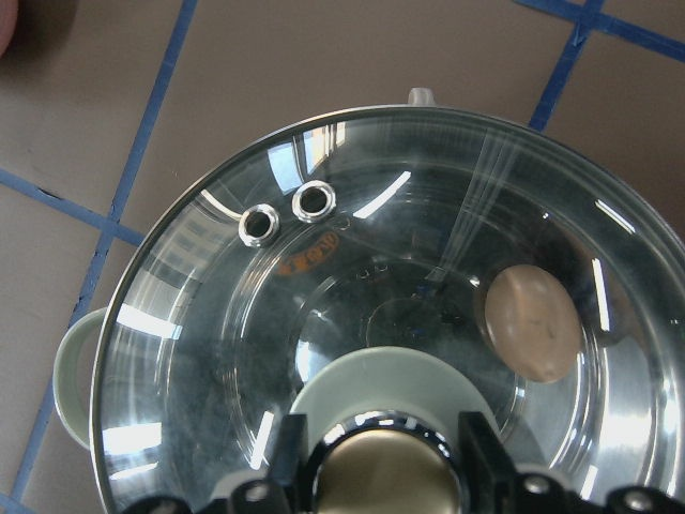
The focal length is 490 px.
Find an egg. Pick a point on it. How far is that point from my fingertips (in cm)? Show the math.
Where the fingertips would meet: at (382, 439), depth ≈ 16.0 cm
Egg: at (534, 323), depth ≈ 23.2 cm
Forward = object depth - fingertip depth = 23.2 - 16.0 = 7.2 cm
Right of the fingertips ≈ 7.6 cm
Down from the fingertips ≈ -2.7 cm
Distance = √(forward² + right² + down²) = √(7.2² + 7.6² + (-2.7)²) = 10.8 cm
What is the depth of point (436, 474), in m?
0.12
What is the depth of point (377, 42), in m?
0.32
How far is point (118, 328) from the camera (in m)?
0.20
